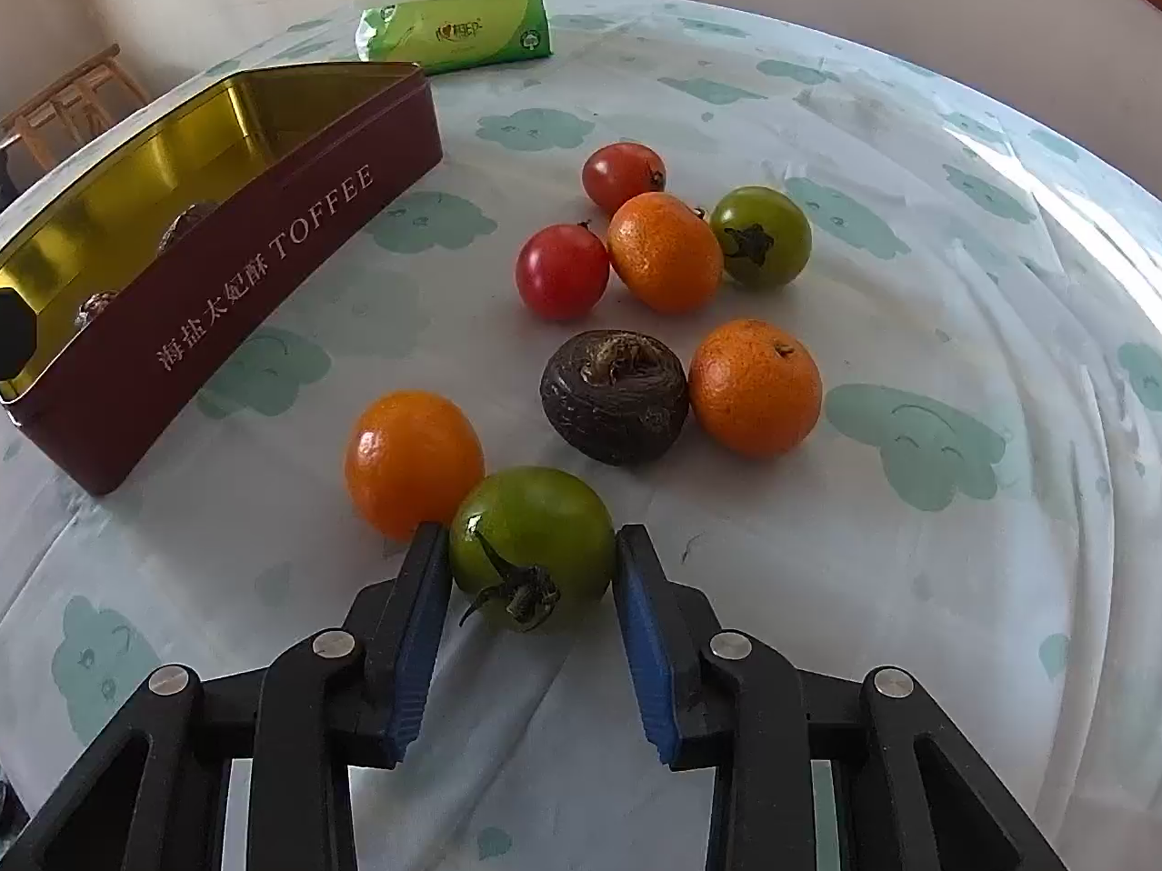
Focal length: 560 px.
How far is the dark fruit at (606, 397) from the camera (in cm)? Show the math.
Actual size: about 3.8 cm
Edges: (541, 397), (687, 397)
Apparent size = 687 - 541 = 146 px
Depth = focal length * actual size / apparent size = 560 * 3.8 / 146 = 14.6 cm
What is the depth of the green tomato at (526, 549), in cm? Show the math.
Actual size: about 3.3 cm
Edges: (450, 549), (614, 549)
Apparent size = 614 - 450 = 164 px
Depth = focal length * actual size / apparent size = 560 * 3.3 / 164 = 11.3 cm
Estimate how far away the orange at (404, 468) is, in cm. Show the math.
Actual size: about 3.5 cm
Edges: (367, 521), (453, 403)
Apparent size = sqrt((453 - 367)^2 + (521 - 403)^2) = 146 px
Depth = focal length * actual size / apparent size = 560 * 3.5 / 146 = 13.4 cm
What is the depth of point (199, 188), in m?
0.286
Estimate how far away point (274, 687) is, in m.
0.065
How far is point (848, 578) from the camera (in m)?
0.122
